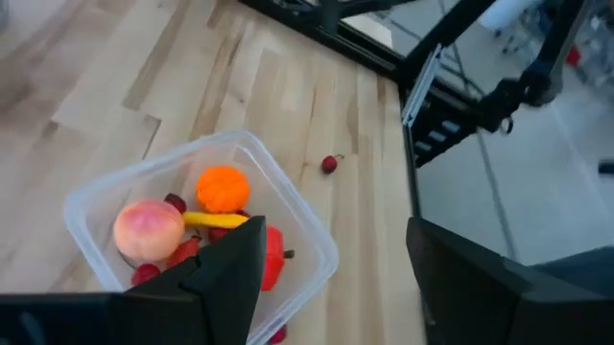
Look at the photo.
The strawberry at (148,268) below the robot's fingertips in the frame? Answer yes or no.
Yes.
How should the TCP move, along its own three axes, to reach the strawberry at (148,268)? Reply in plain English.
To land the fingertips on the strawberry at (148,268), translate the gripper 0.145 m left, 0.105 m down and 0.118 m forward.
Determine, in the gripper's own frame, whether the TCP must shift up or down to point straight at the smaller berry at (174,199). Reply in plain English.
For pointing at the smaller berry at (174,199), the required vertical shift in the gripper's frame is down.
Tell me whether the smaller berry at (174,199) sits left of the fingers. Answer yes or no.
yes
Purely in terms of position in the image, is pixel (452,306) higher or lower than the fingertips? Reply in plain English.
Pixel (452,306) is lower in the image.
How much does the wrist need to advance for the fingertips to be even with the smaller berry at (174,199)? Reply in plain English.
To be level with the smaller berry at (174,199), the gripper must still advance 0.170 m.
